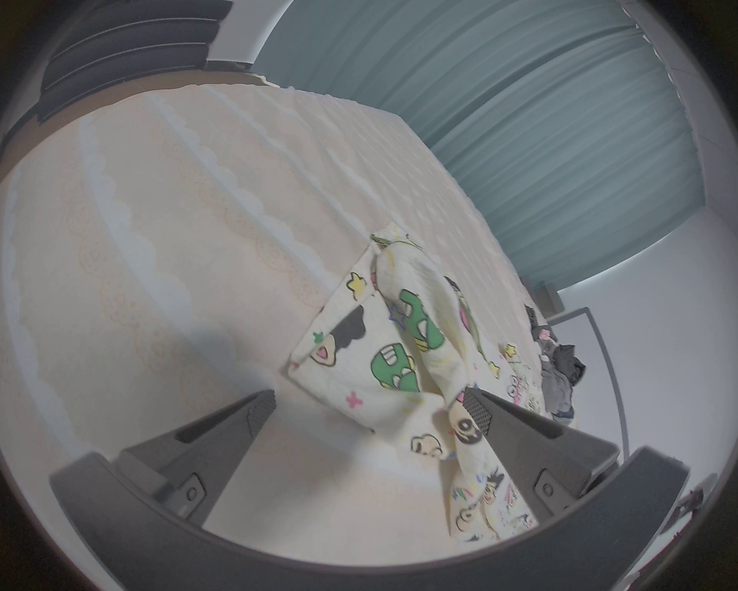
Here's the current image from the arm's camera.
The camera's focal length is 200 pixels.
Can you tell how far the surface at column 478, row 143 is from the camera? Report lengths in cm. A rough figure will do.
roughly 99 cm
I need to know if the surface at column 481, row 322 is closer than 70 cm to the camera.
yes
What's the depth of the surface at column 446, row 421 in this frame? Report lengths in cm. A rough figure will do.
roughly 13 cm
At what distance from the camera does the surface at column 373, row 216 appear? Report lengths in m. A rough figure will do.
roughly 0.21 m
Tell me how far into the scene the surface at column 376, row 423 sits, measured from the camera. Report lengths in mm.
roughly 96 mm
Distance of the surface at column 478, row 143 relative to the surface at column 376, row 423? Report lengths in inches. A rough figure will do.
roughly 61 in
